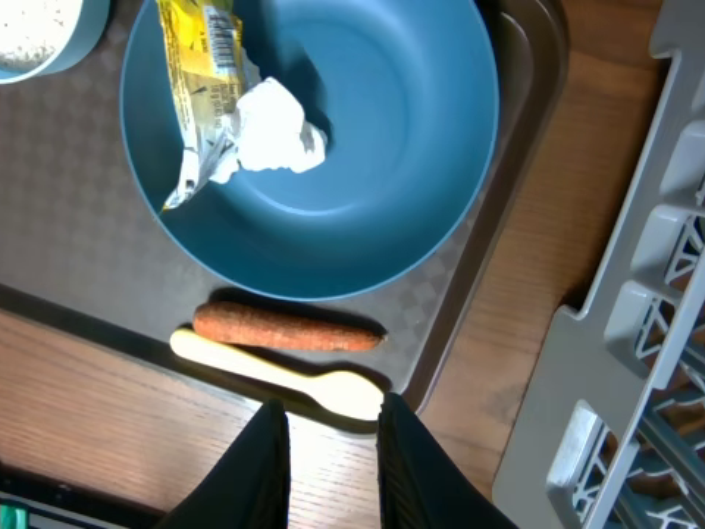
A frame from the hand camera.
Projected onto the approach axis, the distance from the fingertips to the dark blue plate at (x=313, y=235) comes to 21.5 cm.
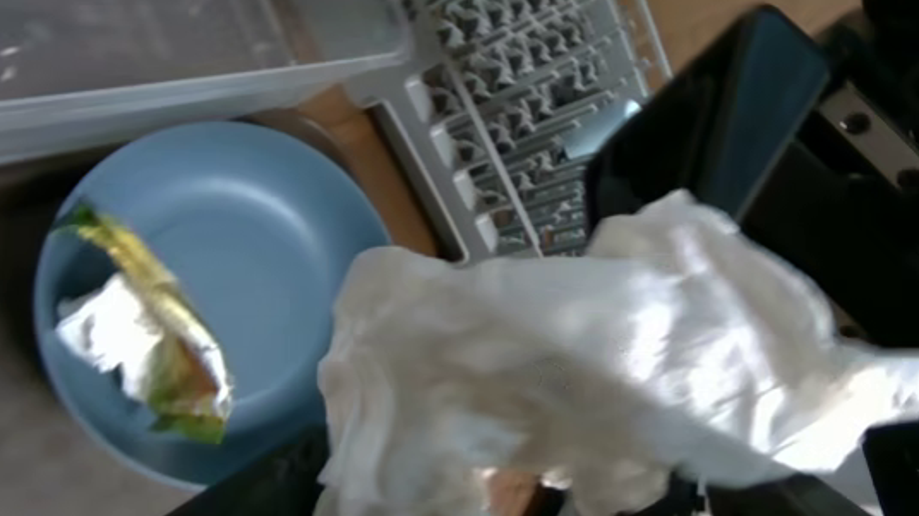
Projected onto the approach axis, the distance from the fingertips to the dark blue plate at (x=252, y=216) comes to 25.9 cm.
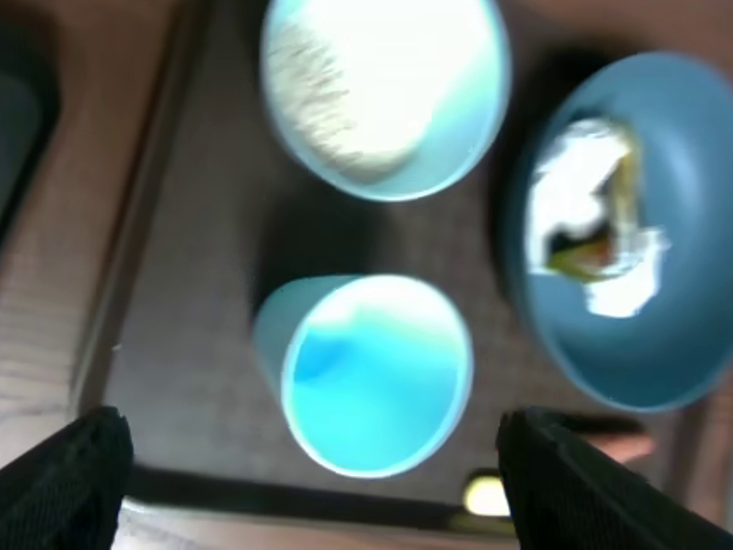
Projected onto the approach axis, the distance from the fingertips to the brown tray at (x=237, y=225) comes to 17.6 cm.
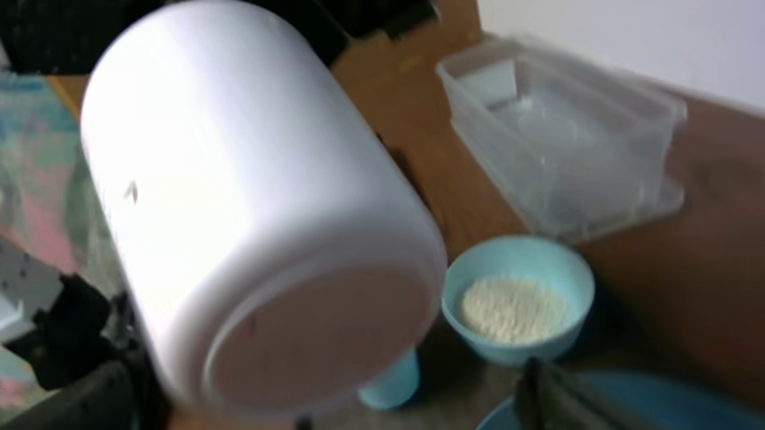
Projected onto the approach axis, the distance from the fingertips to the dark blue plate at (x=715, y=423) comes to 12.7 cm.
